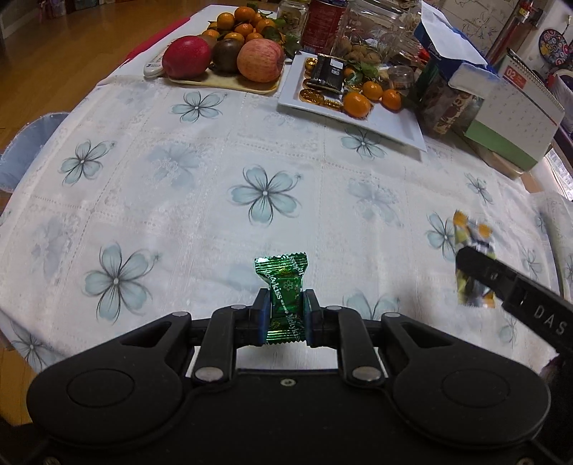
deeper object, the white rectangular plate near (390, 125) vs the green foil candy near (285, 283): The white rectangular plate
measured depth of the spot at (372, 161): 35.5 cm
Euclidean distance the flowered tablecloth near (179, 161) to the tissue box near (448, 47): 43.3 cm
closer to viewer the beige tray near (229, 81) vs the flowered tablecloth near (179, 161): The flowered tablecloth
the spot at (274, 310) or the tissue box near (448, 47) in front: The spot at (274, 310)
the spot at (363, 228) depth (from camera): 30.0 cm
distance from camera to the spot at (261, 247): 26.4 cm
